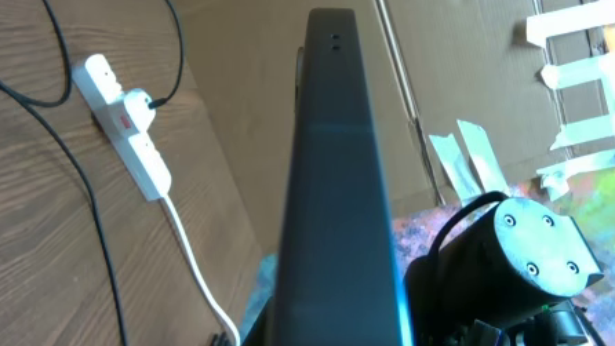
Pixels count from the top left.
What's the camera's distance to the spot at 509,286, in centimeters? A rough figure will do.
23 centimeters.
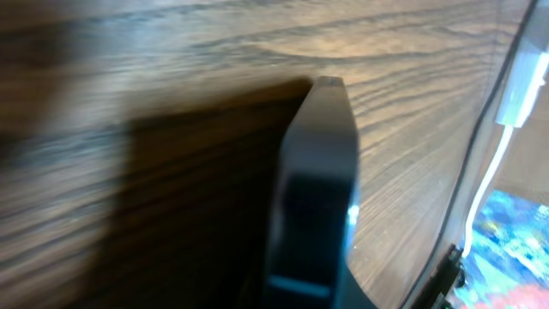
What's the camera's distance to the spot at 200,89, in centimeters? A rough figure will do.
6 centimeters.
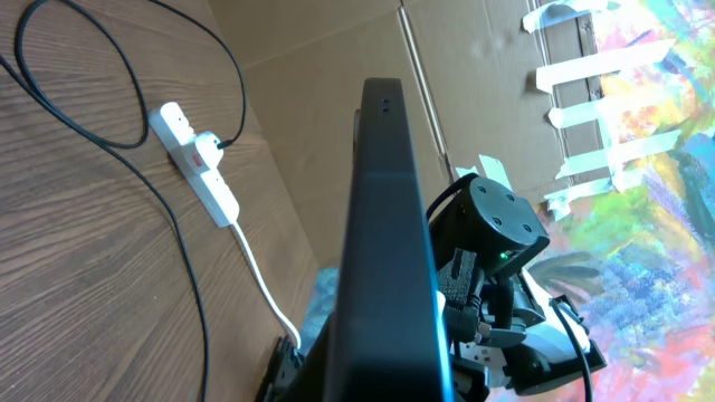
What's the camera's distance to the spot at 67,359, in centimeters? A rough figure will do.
30 centimeters.
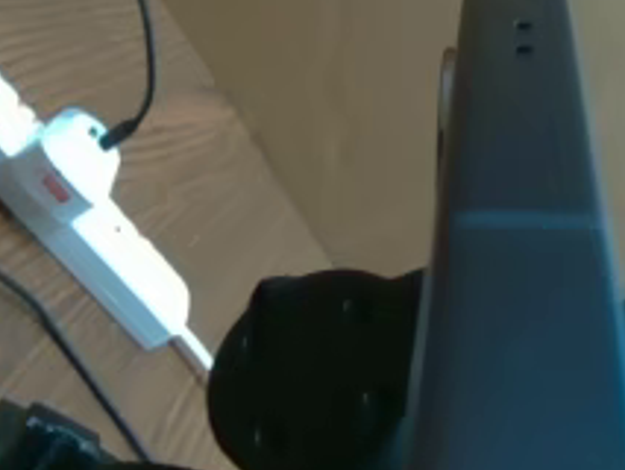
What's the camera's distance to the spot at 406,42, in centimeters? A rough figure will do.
96 centimeters.
